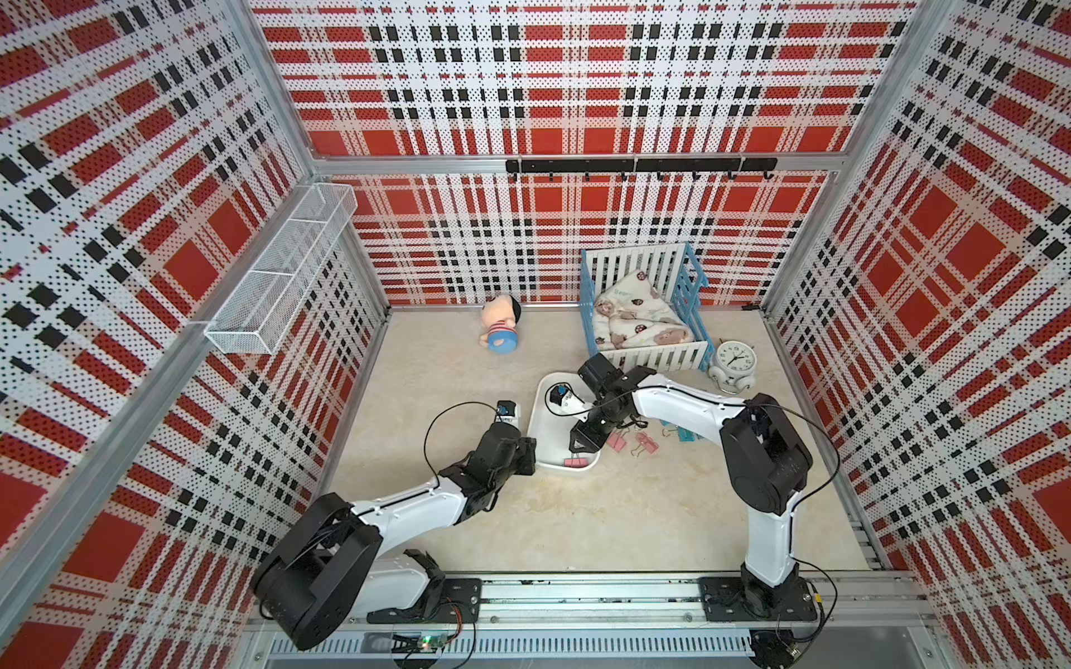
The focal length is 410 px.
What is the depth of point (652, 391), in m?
0.646
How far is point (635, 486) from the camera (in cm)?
89.2
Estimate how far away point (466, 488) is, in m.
0.629
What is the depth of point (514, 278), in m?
1.229
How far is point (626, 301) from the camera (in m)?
1.170
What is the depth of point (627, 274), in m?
1.145
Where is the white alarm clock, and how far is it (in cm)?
(735, 365), 104.7 cm
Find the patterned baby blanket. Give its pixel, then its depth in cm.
(630, 314), 119.2 cm
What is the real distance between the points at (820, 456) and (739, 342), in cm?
32.4
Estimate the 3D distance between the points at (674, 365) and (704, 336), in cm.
10.8
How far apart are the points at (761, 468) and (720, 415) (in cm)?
7.8
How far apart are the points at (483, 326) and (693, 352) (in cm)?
57.3
